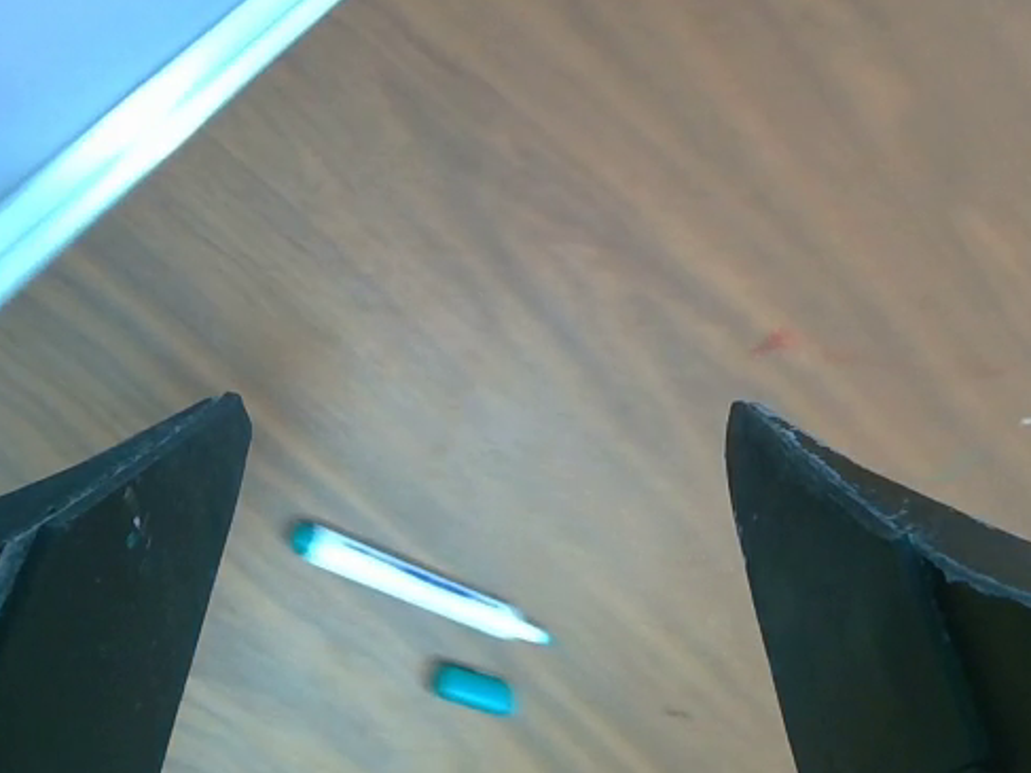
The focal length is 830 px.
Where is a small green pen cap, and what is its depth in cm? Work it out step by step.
Position in the image: (460, 685)
Endpoints: (432, 675), (512, 701)
Size in the image = sqrt((512 - 432)^2 + (701 - 675)^2) = 84 px
Real size ≈ 3.3 cm
Depth = focal length * real size / size in the image = 830 * 3.3 / 84 = 32.6 cm
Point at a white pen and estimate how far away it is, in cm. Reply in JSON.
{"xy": [318, 543], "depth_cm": 29.5}
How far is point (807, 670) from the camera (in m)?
0.11
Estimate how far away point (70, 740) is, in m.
0.09
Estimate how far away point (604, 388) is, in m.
0.35
